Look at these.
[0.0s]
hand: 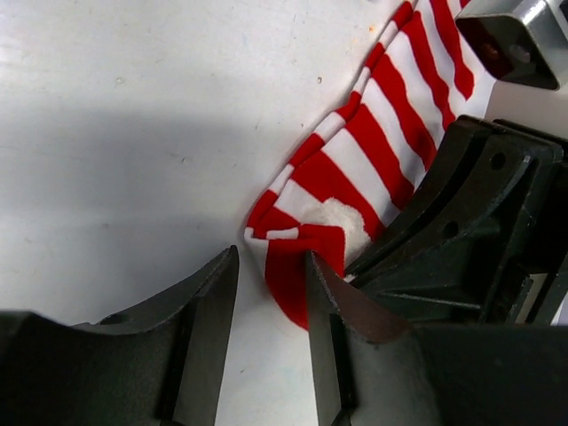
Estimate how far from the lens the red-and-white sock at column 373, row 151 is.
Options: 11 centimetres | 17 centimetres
17 centimetres
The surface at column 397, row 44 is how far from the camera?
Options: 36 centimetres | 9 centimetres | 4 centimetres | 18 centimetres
18 centimetres
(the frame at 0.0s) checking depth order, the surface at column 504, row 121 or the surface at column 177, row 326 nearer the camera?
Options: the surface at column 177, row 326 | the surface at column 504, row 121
the surface at column 177, row 326
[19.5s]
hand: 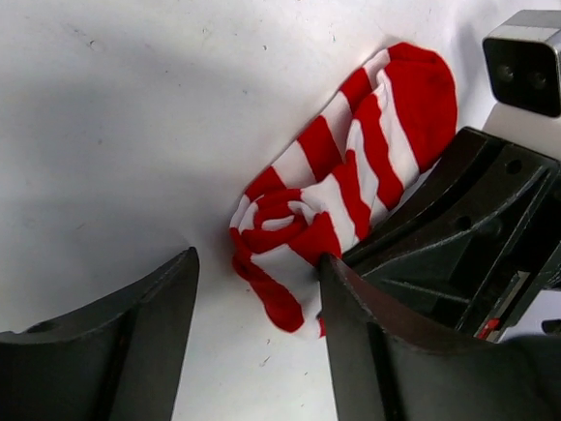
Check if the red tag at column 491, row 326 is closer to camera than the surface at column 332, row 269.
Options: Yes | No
No
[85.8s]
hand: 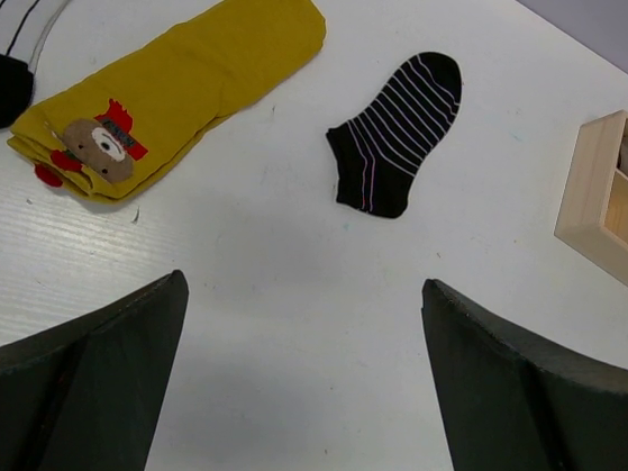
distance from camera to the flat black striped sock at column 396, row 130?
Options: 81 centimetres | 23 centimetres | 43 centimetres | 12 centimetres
43 centimetres
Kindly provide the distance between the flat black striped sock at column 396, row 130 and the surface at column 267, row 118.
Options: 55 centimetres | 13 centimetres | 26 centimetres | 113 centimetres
13 centimetres
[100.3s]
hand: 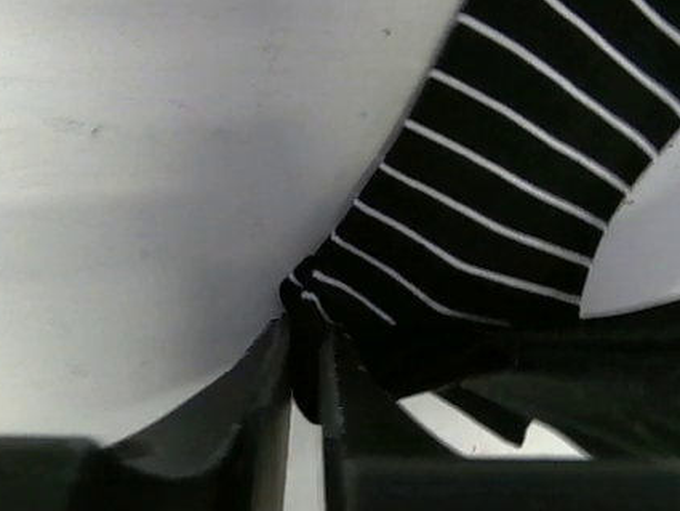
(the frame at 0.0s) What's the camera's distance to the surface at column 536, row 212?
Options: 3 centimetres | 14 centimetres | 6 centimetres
14 centimetres
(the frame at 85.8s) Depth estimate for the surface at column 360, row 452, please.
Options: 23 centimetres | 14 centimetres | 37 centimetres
37 centimetres
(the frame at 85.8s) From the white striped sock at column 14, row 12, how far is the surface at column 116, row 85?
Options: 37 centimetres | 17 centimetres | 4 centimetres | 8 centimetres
8 centimetres
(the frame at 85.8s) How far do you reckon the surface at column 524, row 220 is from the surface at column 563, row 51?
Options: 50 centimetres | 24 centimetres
24 centimetres
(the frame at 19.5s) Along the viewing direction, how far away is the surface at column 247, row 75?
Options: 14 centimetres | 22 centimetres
14 centimetres
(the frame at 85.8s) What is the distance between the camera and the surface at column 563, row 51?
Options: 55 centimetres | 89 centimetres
55 centimetres
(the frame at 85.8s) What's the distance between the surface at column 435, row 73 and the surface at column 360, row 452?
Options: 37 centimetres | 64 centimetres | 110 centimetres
37 centimetres
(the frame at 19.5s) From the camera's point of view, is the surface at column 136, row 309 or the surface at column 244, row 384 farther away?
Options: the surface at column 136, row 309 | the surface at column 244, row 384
the surface at column 244, row 384
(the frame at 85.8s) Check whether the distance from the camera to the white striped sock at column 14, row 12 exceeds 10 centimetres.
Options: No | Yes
Yes
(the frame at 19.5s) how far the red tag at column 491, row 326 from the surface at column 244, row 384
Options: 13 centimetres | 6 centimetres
13 centimetres
